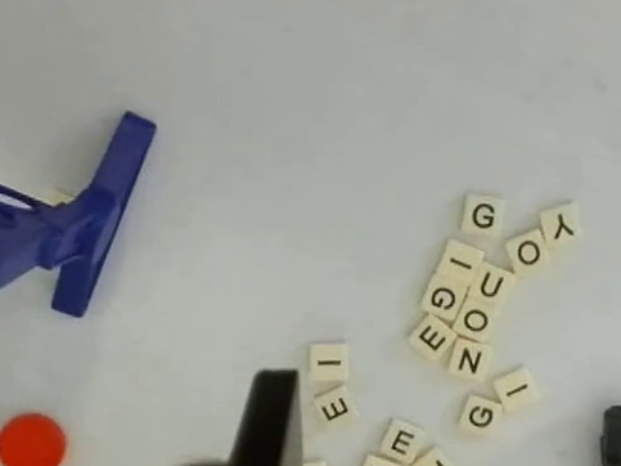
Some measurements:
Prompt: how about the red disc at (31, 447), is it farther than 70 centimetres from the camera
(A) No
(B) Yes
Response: A

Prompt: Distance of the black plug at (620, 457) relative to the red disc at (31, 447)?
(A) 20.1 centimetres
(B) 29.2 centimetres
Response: B

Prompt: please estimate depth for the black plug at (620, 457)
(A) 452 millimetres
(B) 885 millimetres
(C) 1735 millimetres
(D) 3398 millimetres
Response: A

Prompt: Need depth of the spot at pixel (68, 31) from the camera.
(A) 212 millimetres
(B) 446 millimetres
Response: B

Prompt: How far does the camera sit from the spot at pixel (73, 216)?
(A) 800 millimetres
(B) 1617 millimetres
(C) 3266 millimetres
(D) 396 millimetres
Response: D

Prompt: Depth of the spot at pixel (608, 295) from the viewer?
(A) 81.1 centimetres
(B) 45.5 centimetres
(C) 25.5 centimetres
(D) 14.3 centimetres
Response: B

